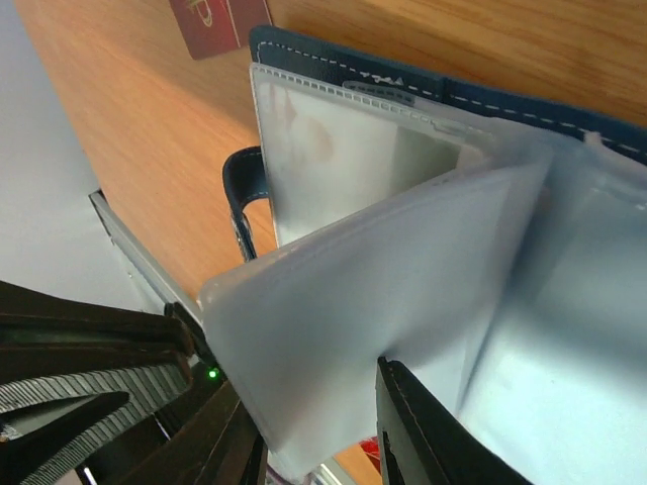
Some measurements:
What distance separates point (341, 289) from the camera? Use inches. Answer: About 2.7 in
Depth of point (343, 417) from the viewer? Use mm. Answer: About 98 mm
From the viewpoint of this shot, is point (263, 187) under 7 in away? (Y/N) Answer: Y
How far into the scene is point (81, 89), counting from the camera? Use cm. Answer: About 29.4 cm
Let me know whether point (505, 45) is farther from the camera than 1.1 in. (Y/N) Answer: Y
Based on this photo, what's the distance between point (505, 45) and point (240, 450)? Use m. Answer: About 0.085 m
